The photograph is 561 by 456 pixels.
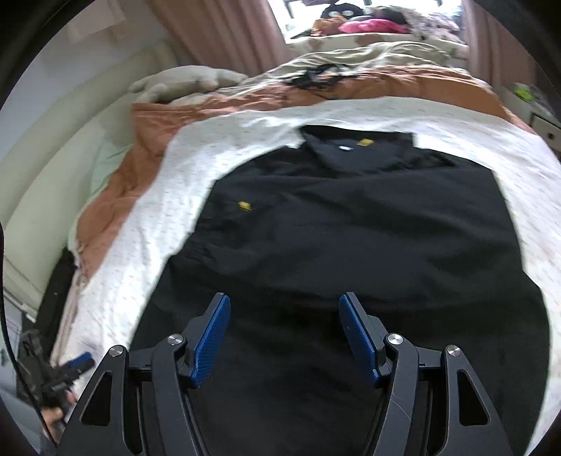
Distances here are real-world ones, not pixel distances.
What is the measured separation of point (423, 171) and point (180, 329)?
0.404 metres

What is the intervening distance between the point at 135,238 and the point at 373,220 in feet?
1.642

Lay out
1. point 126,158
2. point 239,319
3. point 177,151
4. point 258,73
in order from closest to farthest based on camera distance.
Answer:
1. point 239,319
2. point 177,151
3. point 126,158
4. point 258,73

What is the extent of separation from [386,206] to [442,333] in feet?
0.561

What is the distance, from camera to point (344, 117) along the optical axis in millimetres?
441

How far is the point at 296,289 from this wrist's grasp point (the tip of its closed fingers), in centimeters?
10.3

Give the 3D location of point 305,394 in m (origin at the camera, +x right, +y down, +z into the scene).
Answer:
(0.020, 0.135, 0.159)

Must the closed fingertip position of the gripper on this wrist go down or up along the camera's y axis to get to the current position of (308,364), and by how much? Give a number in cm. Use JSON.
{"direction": "down", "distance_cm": 7.6}

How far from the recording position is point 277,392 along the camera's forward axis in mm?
166

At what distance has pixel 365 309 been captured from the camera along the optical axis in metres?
0.191

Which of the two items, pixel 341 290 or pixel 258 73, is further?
pixel 258 73

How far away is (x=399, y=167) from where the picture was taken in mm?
284

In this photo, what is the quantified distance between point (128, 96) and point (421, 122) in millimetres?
1467

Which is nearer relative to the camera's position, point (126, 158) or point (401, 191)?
point (401, 191)

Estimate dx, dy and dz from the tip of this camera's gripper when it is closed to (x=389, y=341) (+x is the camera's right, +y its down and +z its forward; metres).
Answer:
(0.040, 0.002, -0.058)

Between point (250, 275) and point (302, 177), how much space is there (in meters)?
0.177

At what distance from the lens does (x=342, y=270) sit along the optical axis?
227 mm

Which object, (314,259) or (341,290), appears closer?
(341,290)

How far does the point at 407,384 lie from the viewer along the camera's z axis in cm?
4.9

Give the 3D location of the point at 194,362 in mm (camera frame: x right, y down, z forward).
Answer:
(-32, 43, 65)

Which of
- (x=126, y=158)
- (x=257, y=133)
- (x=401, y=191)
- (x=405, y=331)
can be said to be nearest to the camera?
(x=405, y=331)

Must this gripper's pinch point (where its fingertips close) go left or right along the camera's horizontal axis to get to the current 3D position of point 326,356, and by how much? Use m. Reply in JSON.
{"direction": "right", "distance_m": 0.038}

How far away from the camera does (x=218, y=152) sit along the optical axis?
0.546 m

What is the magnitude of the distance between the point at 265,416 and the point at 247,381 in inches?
1.63

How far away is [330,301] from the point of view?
0.685 feet

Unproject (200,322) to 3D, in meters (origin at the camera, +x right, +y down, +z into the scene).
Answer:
(-0.038, 0.036, 0.089)

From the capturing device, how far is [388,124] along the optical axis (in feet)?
1.265
